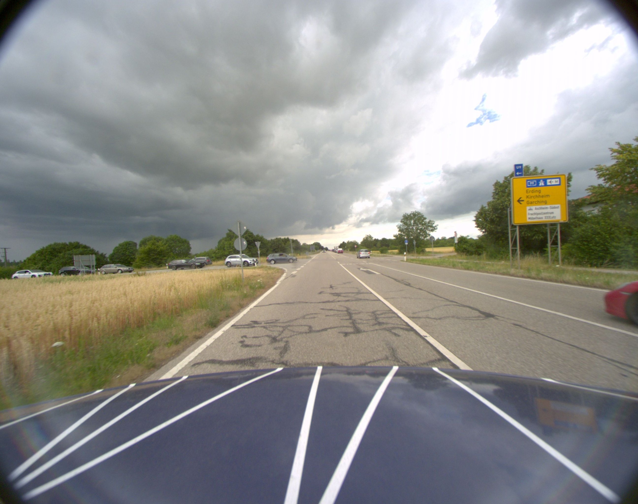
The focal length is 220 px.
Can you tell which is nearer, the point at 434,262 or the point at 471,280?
the point at 471,280

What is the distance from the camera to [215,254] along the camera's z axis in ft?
179

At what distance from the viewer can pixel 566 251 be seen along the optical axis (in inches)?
614

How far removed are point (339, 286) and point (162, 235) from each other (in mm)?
66865

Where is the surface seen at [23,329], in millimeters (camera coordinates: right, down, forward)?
(-4859, 1220, 3666)

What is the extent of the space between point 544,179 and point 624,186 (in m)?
6.61

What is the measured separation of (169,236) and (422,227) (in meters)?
58.2

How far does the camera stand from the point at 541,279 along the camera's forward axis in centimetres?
900

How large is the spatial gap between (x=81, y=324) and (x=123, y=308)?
4.01 feet

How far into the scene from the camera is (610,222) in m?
12.6

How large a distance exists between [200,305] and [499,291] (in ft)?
30.9

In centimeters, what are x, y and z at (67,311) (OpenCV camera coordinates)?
(-523, 117, 464)

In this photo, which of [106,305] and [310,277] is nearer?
[106,305]

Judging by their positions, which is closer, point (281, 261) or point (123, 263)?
point (281, 261)

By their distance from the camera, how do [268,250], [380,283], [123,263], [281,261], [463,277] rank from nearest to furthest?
1. [380,283]
2. [463,277]
3. [281,261]
4. [268,250]
5. [123,263]

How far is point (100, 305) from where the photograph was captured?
198 inches

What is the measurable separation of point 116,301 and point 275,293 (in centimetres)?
466

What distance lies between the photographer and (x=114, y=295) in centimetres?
632

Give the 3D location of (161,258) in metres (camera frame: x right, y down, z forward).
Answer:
(-34.29, 0.90, 48.52)

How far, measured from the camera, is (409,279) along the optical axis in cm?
1100

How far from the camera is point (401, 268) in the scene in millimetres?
16743

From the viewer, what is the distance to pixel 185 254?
2186 inches

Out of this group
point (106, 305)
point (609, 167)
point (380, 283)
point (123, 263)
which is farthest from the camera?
point (123, 263)
